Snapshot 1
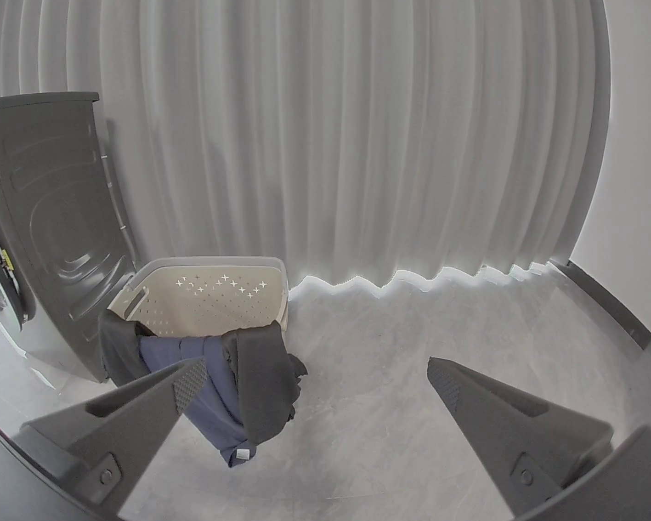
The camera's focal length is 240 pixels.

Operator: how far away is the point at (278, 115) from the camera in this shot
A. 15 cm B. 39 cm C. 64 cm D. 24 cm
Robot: C
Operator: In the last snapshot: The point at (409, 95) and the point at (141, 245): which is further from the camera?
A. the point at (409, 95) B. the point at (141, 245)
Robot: B
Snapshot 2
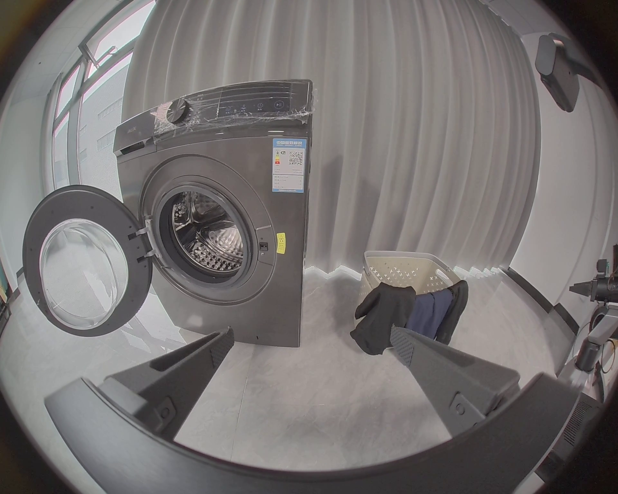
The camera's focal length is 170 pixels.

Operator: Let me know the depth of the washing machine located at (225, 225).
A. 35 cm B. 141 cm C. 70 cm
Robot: C
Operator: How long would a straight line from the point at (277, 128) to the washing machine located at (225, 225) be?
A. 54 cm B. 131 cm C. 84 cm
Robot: A
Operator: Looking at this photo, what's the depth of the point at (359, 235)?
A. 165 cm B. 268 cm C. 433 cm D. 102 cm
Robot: D
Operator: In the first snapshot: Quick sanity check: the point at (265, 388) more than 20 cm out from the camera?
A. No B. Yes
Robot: B
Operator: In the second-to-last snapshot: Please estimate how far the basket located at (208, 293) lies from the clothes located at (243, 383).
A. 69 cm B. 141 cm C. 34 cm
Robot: C
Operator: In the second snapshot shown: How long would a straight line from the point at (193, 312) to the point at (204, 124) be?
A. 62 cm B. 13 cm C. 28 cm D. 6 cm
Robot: A
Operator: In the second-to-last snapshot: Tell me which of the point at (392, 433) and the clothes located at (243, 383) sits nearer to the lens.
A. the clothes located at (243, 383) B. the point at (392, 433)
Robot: A
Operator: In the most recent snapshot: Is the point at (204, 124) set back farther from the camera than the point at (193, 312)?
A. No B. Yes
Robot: A
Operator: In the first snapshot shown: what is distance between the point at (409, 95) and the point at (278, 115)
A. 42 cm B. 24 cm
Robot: A
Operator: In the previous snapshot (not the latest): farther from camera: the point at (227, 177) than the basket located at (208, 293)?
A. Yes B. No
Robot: A
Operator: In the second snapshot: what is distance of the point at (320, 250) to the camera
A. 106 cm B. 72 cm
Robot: A
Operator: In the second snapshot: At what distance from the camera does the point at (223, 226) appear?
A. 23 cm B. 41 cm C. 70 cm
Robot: C
